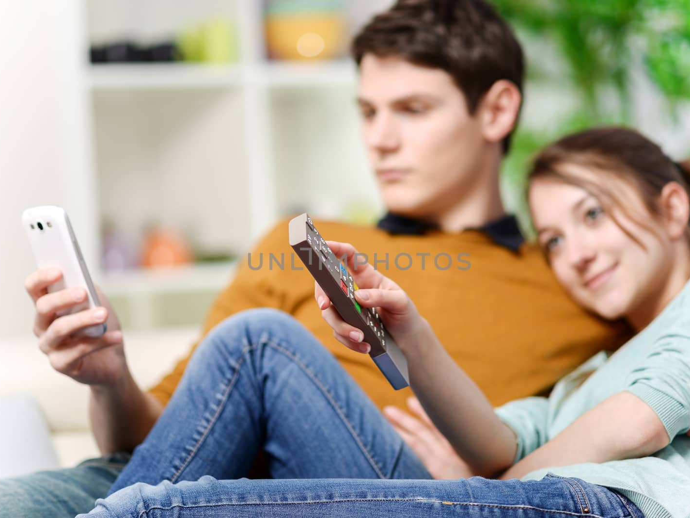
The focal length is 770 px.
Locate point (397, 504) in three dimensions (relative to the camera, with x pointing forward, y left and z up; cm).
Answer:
(73, -5, -23)

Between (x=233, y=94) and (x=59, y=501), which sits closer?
(x=59, y=501)

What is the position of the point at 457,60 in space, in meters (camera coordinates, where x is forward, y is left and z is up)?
(1.28, -0.19, 0.33)

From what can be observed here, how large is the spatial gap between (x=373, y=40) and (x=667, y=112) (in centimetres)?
137

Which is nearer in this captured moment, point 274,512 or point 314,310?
point 274,512

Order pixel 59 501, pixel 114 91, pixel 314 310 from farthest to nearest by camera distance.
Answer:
pixel 114 91 > pixel 314 310 > pixel 59 501

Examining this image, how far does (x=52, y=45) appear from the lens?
7.82 feet

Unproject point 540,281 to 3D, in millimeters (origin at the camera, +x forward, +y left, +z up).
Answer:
(1264, -323, -36)

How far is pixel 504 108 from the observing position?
4.49ft

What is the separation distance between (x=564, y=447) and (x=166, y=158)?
2.14 meters

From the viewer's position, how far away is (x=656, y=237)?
43.4 inches

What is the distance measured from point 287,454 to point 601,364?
0.47m

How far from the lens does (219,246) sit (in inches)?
104

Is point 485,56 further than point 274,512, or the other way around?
point 485,56

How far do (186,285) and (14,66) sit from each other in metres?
0.86

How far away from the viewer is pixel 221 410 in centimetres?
93

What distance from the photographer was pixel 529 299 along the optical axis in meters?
1.23

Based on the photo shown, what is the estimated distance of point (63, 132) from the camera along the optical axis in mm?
2317

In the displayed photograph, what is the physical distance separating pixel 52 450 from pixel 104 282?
1.20 m

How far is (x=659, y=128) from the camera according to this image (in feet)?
7.99

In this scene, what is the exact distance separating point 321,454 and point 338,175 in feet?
6.34

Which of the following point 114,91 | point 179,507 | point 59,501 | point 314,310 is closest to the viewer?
point 179,507

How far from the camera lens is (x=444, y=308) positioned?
118 centimetres
